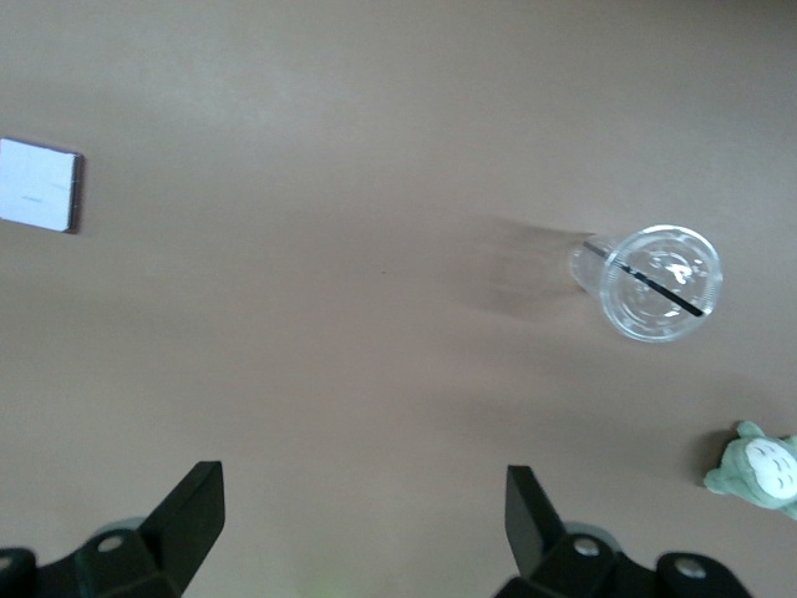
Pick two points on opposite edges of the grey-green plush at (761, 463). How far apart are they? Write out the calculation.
True span ≈ 7.6 cm
Edges: (748, 503), (770, 438)
Apparent span = sqrt((770 - 748)^2 + (503 - 438)^2) = 69 px
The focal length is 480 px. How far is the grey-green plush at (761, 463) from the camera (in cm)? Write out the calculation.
Depth = focal length * true span / apparent span = 480 * 7.6 / 69 = 52.9 cm
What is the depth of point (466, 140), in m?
0.505
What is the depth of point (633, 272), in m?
0.403
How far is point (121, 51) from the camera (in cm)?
49.2
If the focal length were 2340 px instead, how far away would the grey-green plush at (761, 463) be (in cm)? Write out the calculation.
Depth = focal length * true span / apparent span = 2340 * 7.6 / 69 = 257.7 cm
